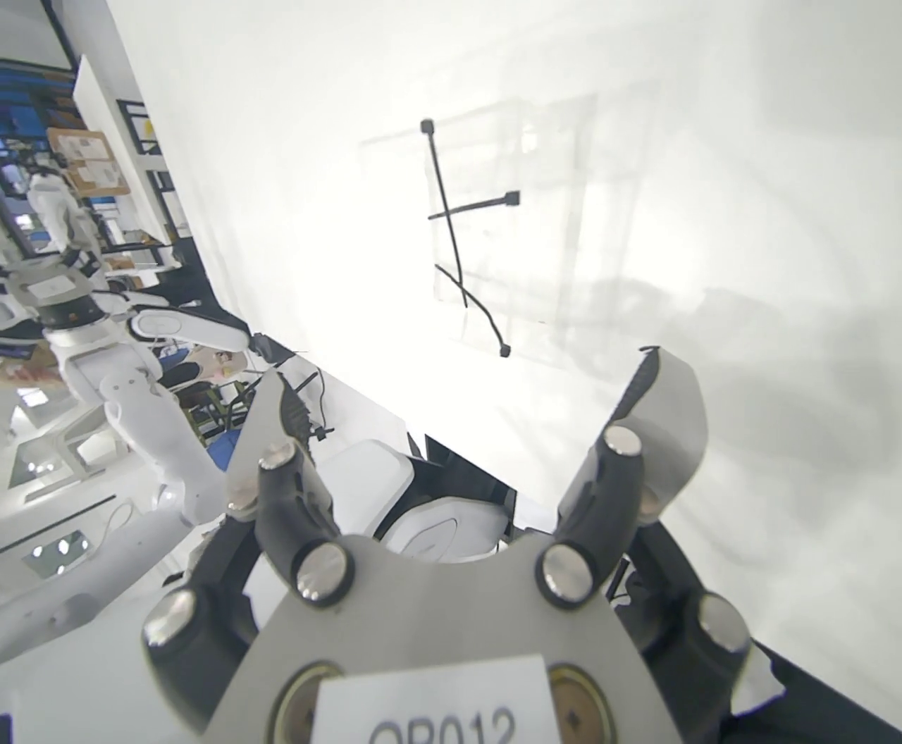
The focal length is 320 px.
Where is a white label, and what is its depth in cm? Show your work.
Position in the image: (499, 701)
Edge pixels: (317, 699), (551, 699)
Apparent size = 551 − 317 = 234 px
Actual size ≈ 3.2 cm
Distance from the camera = focal length × actual size ÷ apparent size = 320 × 3.2 ÷ 234 = 4.4 cm
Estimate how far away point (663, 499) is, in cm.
7.7
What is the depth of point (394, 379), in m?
0.295
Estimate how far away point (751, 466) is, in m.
0.129
